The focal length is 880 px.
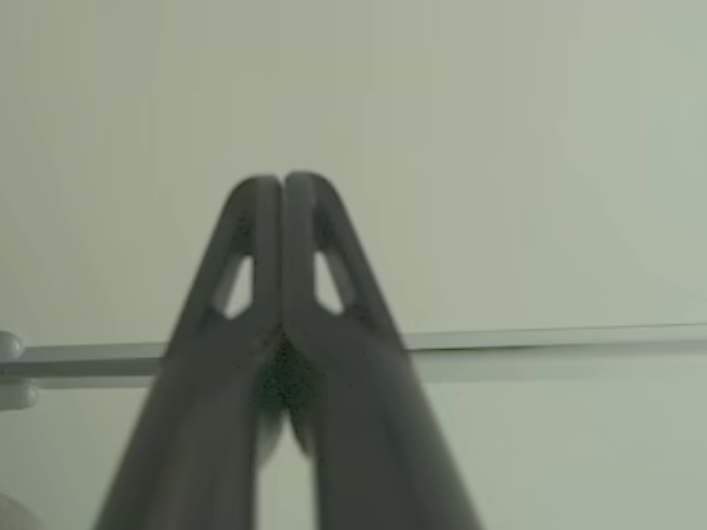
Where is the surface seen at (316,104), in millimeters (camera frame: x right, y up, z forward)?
(-32, 140, 745)

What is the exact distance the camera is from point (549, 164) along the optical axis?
0.803 metres

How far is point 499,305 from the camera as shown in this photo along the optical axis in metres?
0.927

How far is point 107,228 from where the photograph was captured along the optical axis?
0.826 metres

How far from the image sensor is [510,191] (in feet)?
2.701

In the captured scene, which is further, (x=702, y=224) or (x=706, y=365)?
(x=706, y=365)

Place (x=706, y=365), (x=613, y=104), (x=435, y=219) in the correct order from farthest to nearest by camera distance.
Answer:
(x=706, y=365), (x=435, y=219), (x=613, y=104)

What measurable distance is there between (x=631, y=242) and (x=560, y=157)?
0.136 metres

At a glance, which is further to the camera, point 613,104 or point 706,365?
point 706,365

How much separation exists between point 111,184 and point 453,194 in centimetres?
31.9

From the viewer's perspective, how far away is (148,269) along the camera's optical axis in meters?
0.866

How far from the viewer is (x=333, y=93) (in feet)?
2.421

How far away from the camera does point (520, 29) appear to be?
70.7cm

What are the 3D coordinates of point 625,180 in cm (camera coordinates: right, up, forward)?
(25.4, 8.0, 82.2)

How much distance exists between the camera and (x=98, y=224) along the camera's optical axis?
82.3cm

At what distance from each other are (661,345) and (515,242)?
21.7cm

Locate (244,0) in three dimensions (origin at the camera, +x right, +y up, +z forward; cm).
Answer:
(-8.6, 21.2, 67.3)

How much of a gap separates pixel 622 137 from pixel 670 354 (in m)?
0.286

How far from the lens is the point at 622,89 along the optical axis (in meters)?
0.752

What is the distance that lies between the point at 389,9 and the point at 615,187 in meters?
0.289

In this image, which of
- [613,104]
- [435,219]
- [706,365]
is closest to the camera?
[613,104]

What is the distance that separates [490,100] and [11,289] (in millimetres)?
508
